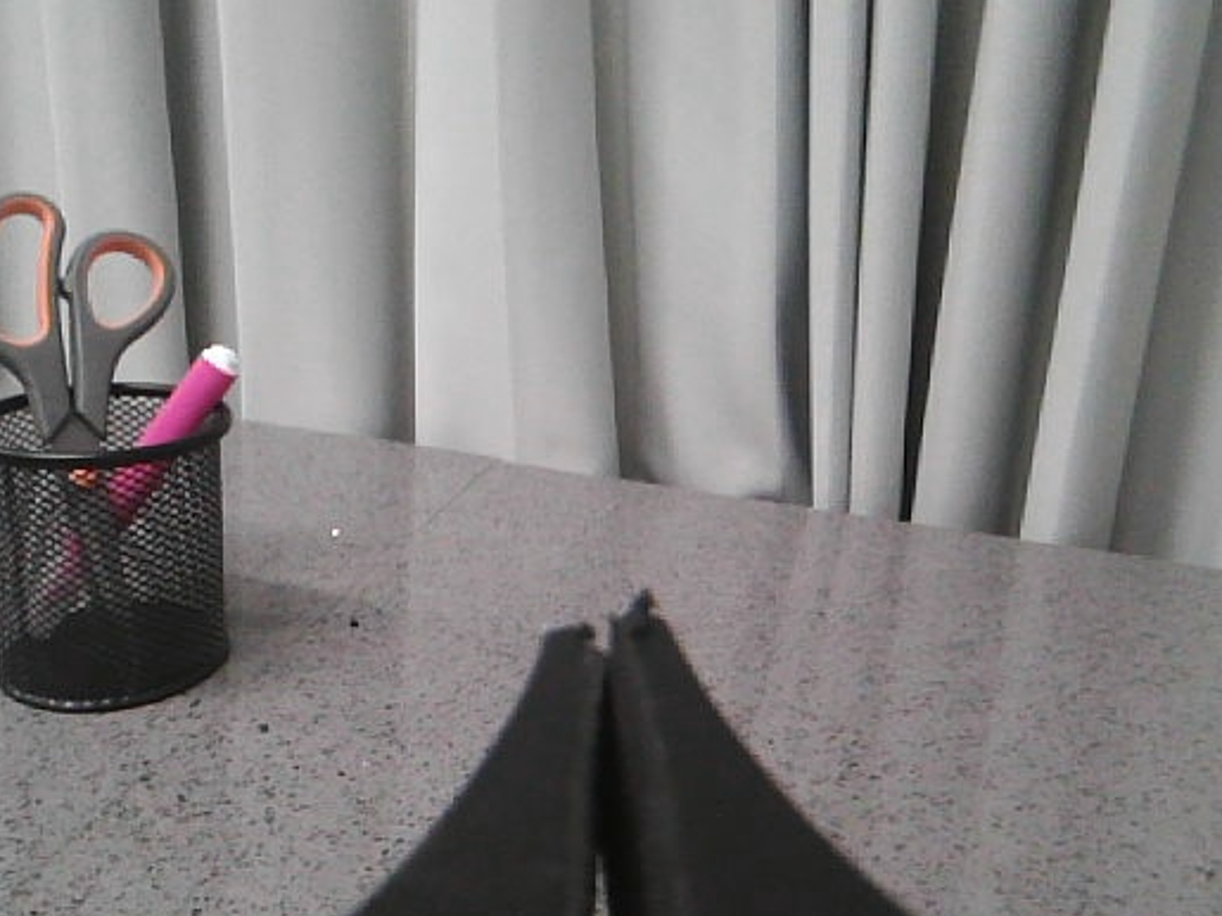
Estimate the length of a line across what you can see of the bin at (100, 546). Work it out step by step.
Physical size ≈ 9.6 cm
Edges: (98, 452), (126, 707)
Size in the image = √((126 − 98)² + (707 − 452)²) = 257 px
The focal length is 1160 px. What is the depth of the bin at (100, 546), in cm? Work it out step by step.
Depth = focal length × physical size ÷ size in the image = 1160 × 9.6 ÷ 257 = 43.3 cm
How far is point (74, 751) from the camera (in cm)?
39.2
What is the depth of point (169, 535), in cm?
42.7
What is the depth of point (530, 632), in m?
0.49
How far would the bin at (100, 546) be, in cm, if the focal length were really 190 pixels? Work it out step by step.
Depth = focal length × physical size ÷ size in the image = 190 × 9.6 ÷ 257 = 7.1 cm
